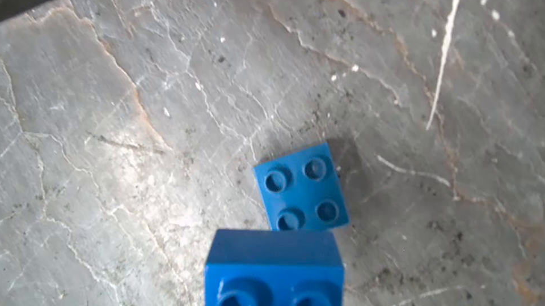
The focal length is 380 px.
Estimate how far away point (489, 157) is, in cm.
16.1
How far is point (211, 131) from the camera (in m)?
0.17
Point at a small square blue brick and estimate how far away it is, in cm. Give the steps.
Position in the image: (301, 187)
Edge pixels: (264, 205), (339, 182)
Apparent size = sqrt((339 - 264)**2 + (205 - 182)**2) = 78 px
Physical size ~ 3.1 cm
Distance from the camera = focal length * physical size / apparent size = 380 * 3.1 / 78 = 15.1 cm
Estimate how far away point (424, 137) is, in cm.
16.3
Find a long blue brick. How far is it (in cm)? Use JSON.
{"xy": [273, 302], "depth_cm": 8.9}
